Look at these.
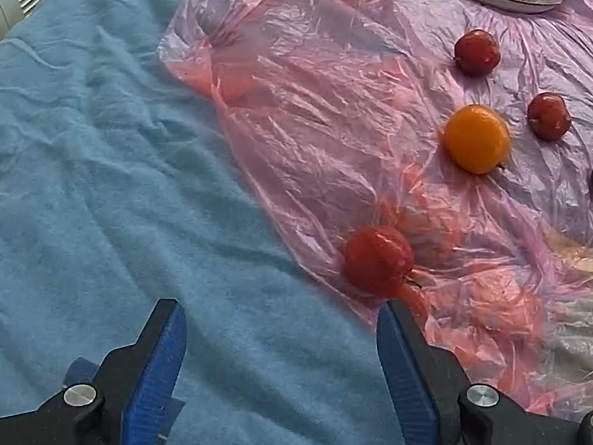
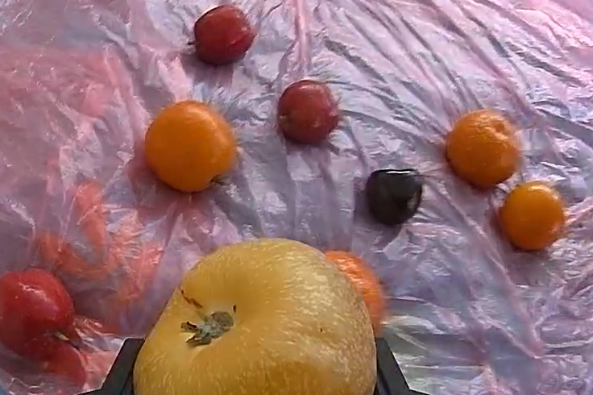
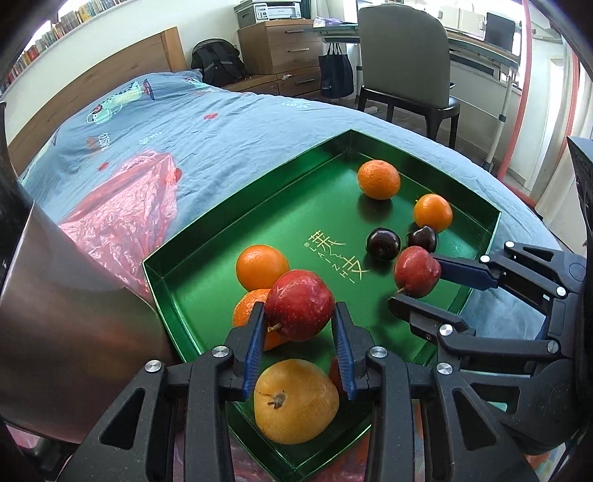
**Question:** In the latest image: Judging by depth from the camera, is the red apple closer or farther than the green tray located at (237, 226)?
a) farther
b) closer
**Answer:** b

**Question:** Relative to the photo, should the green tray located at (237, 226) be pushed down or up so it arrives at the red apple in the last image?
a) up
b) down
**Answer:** b

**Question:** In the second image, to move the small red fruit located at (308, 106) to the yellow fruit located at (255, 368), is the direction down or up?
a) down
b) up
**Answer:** a

